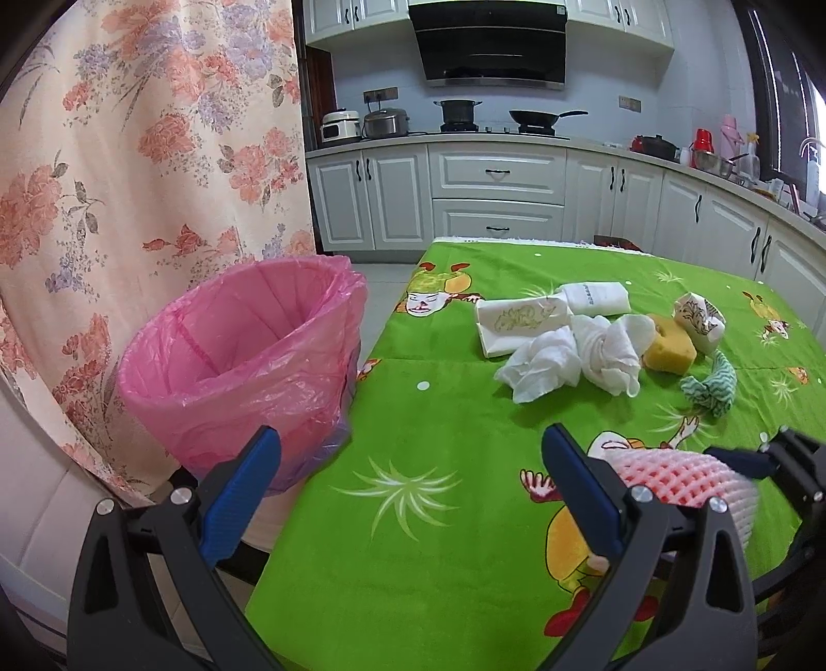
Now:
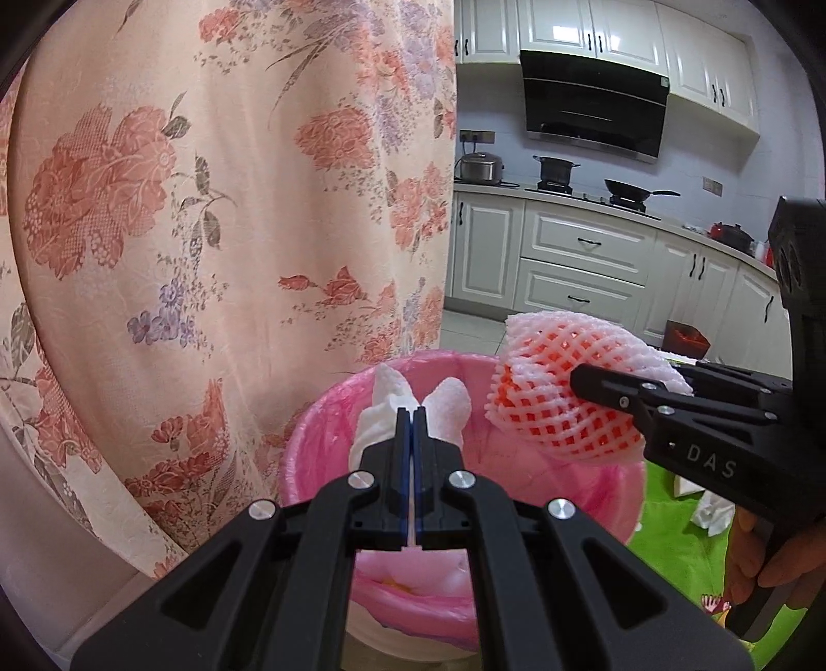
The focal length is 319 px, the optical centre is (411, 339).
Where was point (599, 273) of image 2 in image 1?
[514, 200]
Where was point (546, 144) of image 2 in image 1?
[451, 89]
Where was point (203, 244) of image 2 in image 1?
[86, 233]
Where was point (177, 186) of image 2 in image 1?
[64, 202]
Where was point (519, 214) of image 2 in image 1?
[423, 158]
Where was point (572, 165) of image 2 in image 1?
[473, 104]
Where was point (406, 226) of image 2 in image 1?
[251, 185]
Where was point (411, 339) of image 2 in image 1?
hidden
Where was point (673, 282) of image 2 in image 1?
[594, 197]
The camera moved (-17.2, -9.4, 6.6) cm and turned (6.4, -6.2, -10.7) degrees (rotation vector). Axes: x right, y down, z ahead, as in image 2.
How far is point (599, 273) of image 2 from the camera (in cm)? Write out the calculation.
Same point in image 1: (514, 200)
Lens distortion: too large to triangulate
Estimated depth ≈ 145.2 cm
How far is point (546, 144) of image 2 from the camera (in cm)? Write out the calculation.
Same point in image 1: (451, 89)
Lens distortion: too large to triangulate
Estimated depth ≈ 168.4 cm
